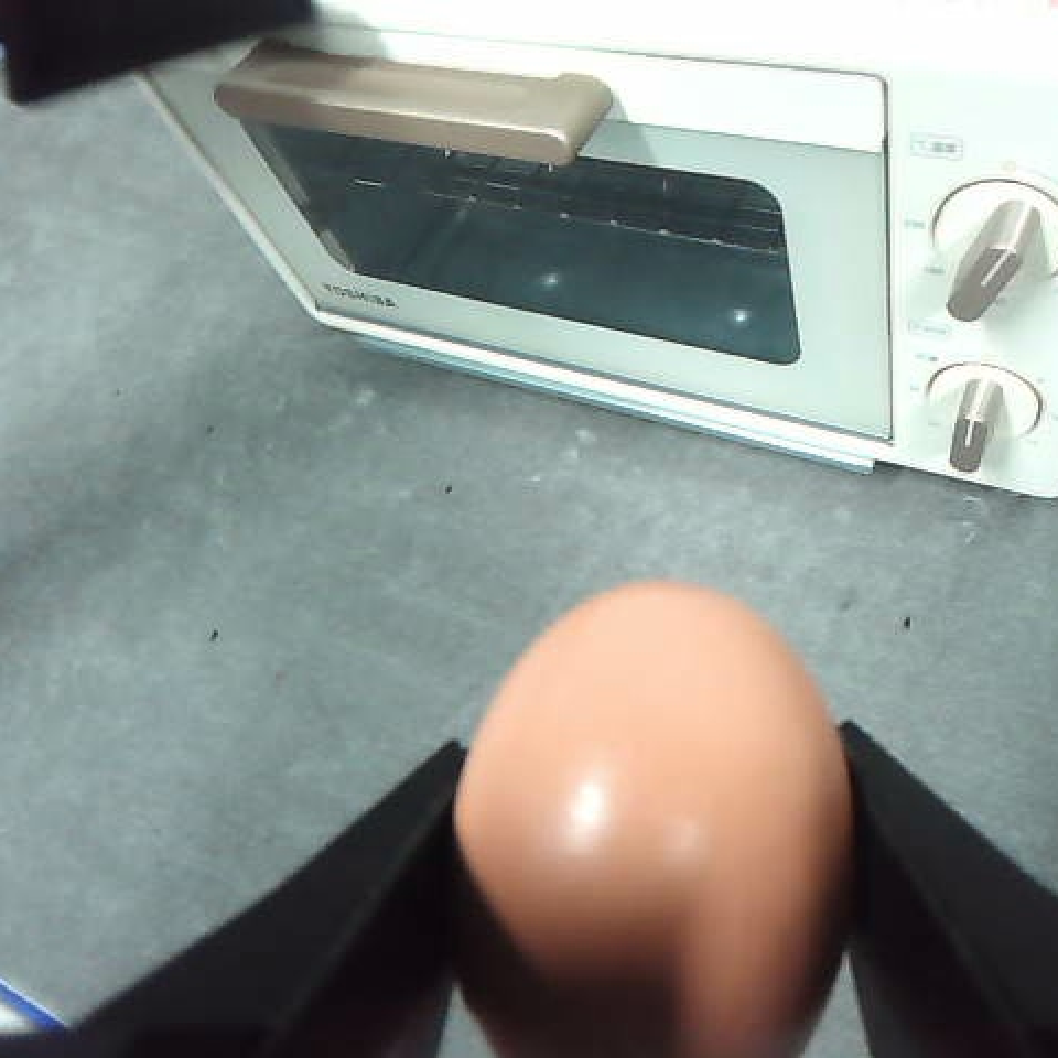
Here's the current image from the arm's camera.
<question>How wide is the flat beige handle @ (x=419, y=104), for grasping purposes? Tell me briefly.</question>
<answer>Something like 25 mm.</answer>
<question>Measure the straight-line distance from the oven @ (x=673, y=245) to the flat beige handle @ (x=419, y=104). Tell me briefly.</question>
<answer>approx 200 mm</answer>
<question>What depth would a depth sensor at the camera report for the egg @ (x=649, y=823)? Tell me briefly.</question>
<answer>Roughly 87 mm from the viewpoint.</answer>
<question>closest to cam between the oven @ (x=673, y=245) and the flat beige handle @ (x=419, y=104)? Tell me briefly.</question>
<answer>It's the flat beige handle.</answer>
